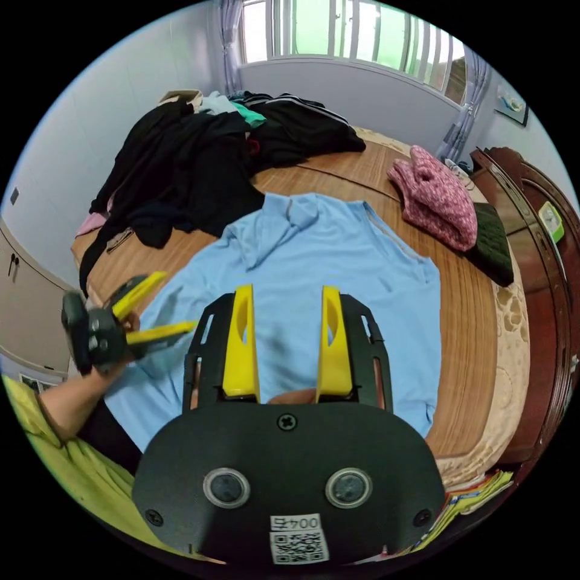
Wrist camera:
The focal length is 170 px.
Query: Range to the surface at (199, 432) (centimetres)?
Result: Approximately 3.9 centimetres.
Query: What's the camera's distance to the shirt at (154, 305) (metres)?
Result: Estimated at 0.322 metres.
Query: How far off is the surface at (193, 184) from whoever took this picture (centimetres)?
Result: Roughly 37.8 centimetres.
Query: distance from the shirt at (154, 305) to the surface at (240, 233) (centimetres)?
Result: Approximately 27.6 centimetres.
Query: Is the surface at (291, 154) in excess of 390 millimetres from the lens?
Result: Yes
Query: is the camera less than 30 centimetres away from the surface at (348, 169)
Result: No
